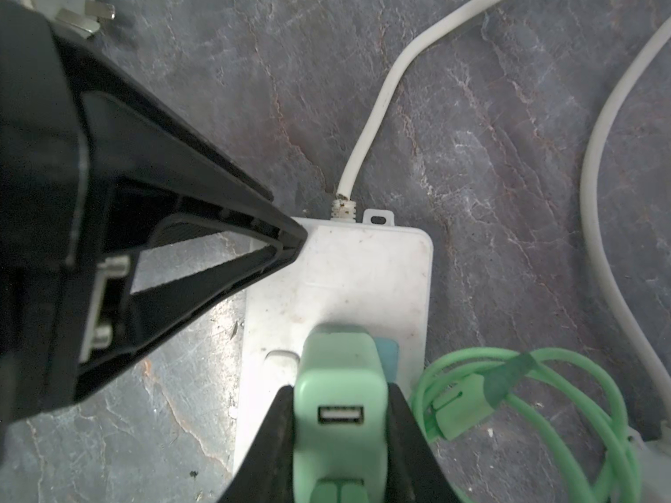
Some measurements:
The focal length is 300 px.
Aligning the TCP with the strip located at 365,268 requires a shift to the right.
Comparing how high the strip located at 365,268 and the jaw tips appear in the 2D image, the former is higher.
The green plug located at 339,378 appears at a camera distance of 3 inches.
